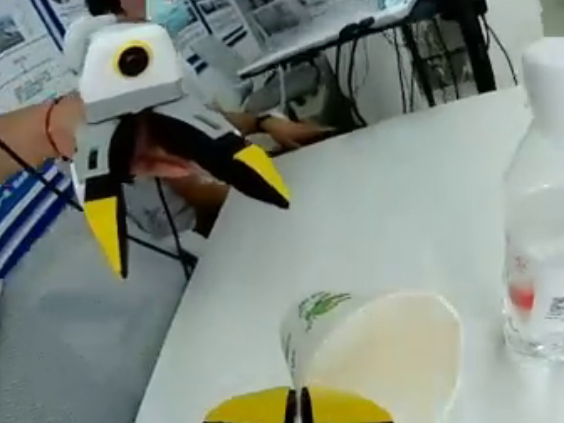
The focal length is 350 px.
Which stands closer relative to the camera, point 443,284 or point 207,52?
point 443,284

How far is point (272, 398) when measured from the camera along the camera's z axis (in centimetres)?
9.8

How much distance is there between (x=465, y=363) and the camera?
185 millimetres

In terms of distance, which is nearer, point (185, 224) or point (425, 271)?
point (425, 271)

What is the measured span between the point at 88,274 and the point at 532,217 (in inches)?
14.81

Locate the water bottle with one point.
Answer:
(561, 239)

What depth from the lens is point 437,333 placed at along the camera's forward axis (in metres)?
0.12

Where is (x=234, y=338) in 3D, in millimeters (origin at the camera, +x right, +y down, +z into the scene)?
(-42, 111, 295)

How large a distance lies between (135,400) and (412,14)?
54.9cm

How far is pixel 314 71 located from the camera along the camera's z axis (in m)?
2.21

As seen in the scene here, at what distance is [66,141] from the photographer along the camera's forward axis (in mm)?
271

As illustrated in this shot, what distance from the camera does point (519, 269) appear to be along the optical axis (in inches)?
4.64

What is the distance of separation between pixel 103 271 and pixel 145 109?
0.626 feet

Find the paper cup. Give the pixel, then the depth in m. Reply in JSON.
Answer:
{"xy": [386, 360], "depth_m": 0.114}

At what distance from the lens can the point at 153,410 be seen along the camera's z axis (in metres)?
0.26

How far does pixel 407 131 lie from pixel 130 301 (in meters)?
0.39

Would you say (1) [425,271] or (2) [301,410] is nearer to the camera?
(2) [301,410]

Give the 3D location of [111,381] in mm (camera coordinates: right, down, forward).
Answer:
(-170, 166, 291)

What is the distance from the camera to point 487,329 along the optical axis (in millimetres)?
193
